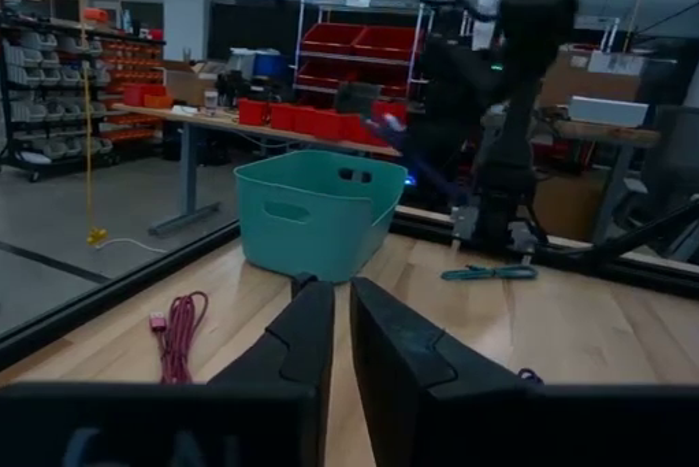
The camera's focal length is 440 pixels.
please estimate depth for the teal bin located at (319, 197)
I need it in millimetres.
500mm or so.
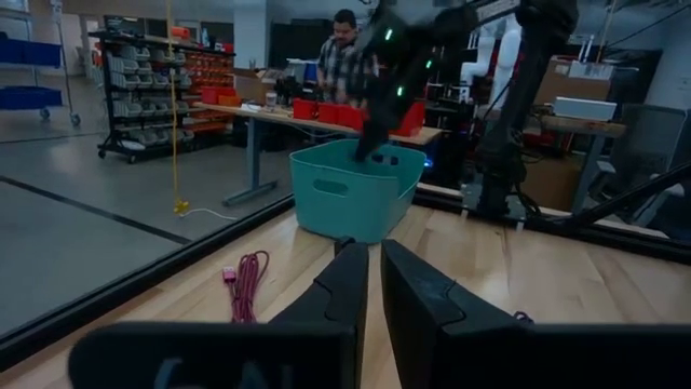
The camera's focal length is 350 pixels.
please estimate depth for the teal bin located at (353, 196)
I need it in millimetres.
515mm or so.
